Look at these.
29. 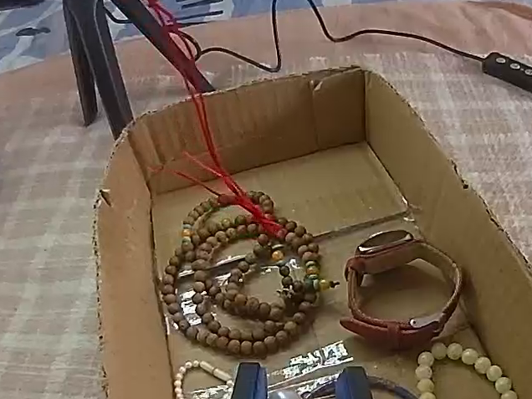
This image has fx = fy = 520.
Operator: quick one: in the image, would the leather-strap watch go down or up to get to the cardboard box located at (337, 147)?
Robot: up
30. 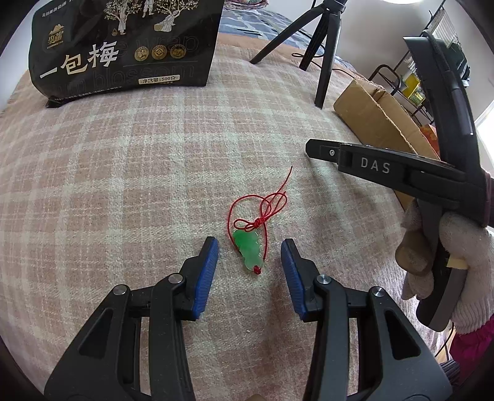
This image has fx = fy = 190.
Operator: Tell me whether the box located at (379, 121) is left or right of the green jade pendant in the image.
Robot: right
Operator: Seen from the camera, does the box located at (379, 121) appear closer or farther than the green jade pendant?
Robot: farther
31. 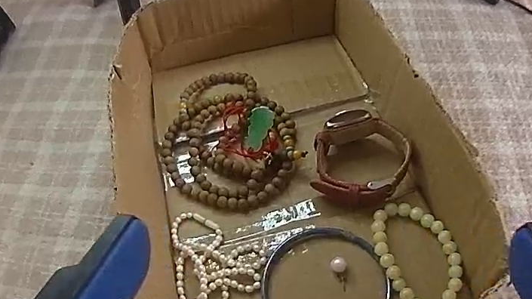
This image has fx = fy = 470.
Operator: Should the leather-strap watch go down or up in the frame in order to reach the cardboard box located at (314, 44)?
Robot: up
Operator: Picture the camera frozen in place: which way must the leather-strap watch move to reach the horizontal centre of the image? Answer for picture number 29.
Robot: left
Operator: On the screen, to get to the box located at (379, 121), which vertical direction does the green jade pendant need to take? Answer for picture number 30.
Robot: up
